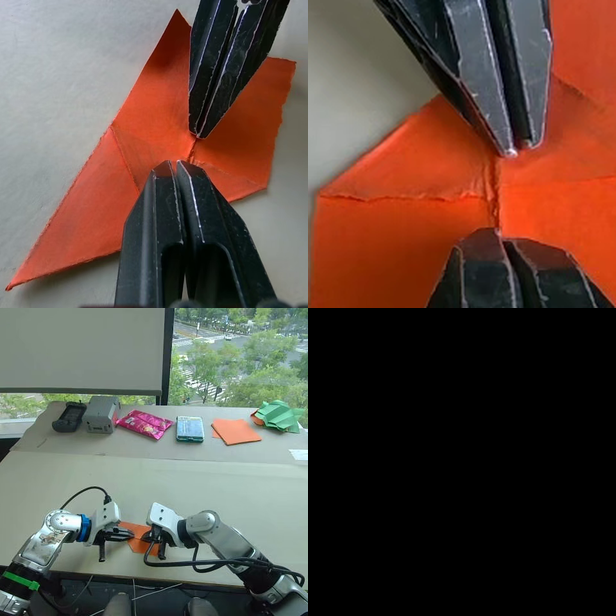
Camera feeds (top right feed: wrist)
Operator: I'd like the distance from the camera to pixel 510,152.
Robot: 4in
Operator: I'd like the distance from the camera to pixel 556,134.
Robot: 5in
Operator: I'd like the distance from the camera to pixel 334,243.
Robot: 5in
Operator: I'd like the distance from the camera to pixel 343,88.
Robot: 5in
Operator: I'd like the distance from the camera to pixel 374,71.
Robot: 5in
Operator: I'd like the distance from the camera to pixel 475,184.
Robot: 5in
